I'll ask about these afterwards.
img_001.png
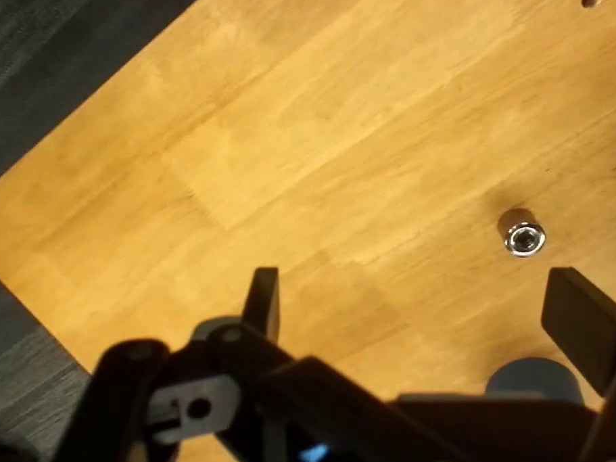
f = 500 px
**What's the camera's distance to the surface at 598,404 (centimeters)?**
40.6

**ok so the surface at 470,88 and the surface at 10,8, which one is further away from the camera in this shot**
surface at 10,8

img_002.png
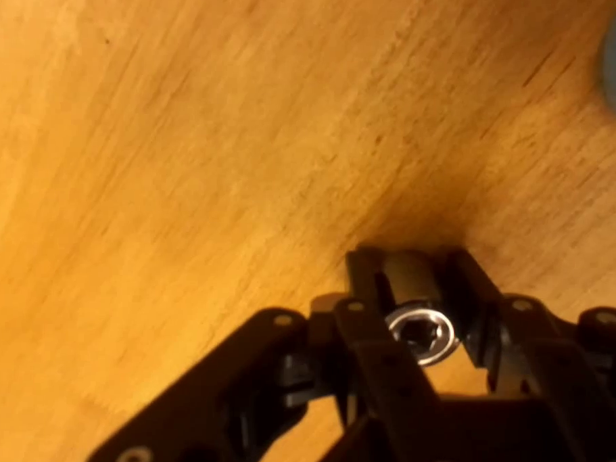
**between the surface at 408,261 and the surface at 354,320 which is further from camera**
surface at 408,261

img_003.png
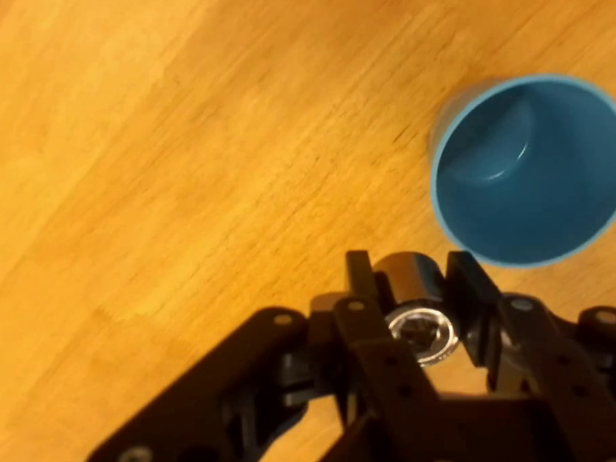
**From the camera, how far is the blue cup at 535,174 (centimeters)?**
25.5

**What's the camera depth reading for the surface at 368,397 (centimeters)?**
8.9

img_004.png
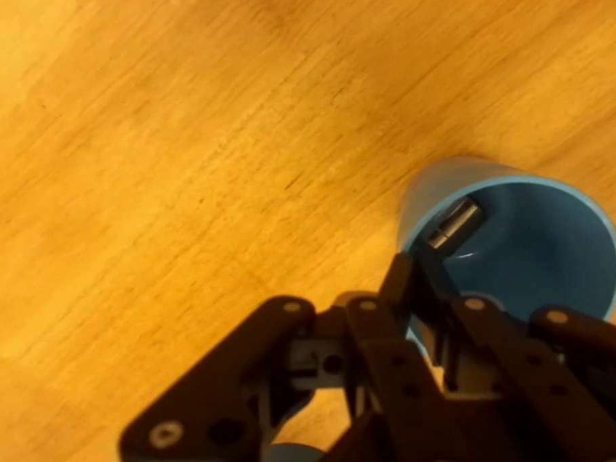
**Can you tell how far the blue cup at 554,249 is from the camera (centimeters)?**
21.2

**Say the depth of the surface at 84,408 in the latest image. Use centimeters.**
31.5

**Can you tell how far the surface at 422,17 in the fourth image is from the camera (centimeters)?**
22.0

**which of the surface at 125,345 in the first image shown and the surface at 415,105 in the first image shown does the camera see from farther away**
surface at 415,105 in the first image shown

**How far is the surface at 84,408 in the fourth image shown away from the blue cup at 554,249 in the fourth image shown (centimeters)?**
28.6

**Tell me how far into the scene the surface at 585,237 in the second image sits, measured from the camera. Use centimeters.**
16.1

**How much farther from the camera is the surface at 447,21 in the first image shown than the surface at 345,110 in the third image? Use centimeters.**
5.3

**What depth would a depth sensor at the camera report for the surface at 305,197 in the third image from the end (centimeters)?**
16.9

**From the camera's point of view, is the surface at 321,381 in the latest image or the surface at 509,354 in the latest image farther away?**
surface at 321,381 in the latest image

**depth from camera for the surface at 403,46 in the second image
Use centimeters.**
14.1

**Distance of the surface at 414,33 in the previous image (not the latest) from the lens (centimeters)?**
25.5

